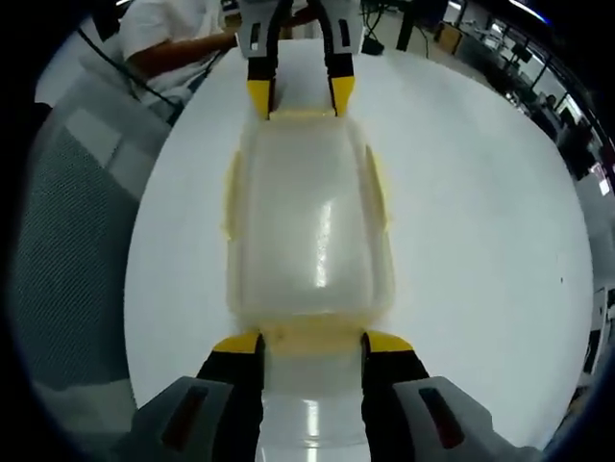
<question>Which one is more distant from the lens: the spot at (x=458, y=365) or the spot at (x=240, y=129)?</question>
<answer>the spot at (x=240, y=129)</answer>
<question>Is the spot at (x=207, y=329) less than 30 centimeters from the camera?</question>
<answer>yes</answer>
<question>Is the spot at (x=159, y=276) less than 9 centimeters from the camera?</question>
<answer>no</answer>
